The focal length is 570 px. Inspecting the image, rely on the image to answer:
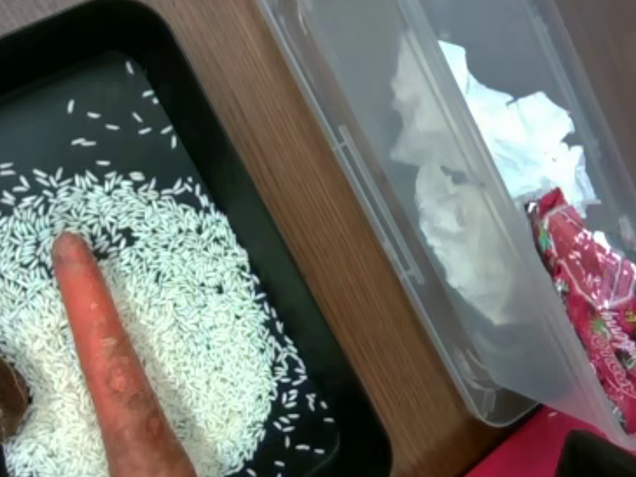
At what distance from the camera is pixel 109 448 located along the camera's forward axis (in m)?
0.246

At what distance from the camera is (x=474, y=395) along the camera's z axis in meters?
0.350

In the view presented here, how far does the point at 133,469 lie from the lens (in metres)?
0.242

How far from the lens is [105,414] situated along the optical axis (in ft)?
0.804

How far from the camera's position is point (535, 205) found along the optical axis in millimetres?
315

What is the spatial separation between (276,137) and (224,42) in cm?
5.7

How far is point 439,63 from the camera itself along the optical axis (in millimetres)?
239

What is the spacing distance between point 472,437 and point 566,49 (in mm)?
261

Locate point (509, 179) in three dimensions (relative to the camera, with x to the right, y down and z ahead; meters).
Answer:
(0.106, -0.033, 0.324)

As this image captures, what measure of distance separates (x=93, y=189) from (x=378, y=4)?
0.158 metres

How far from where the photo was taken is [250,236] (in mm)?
293

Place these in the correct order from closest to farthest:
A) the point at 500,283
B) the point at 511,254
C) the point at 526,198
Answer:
the point at 511,254, the point at 500,283, the point at 526,198

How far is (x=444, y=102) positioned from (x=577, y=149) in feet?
0.472

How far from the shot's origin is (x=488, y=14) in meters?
0.374

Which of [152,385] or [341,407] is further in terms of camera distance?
[341,407]

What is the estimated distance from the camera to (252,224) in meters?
0.285

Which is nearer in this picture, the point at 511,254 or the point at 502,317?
the point at 511,254

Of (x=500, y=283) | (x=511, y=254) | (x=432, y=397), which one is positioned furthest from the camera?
(x=432, y=397)

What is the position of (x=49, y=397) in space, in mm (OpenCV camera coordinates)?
(-126, 75, 256)

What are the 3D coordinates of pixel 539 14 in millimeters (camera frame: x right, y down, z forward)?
(145, -148, 387)

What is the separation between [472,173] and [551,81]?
18.7 cm

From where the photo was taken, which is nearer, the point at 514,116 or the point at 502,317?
the point at 502,317

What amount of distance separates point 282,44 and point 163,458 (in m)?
0.220
